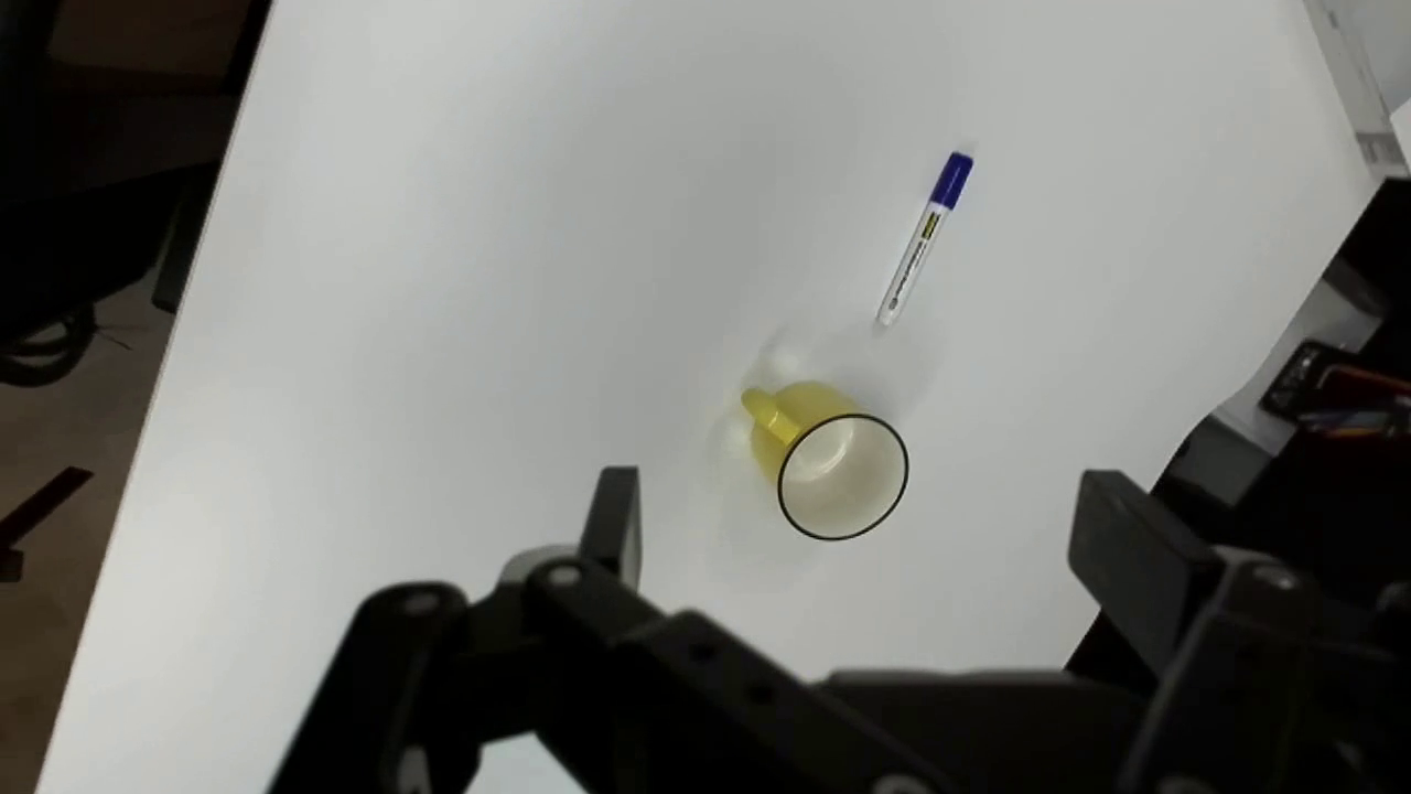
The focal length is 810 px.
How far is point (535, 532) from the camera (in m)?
0.61
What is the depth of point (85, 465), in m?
1.31
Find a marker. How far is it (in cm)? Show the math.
Pixel: (957, 167)
Edge pixels: (884, 326), (964, 154)
Size in pixels = sqrt((964 - 884)**2 + (326 - 154)**2) = 190 px
Real size ~ 13.4 cm
Distance = focal length * real size / size in pixels = 810 * 13.4 / 190 = 57.1 cm
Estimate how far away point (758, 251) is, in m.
0.57
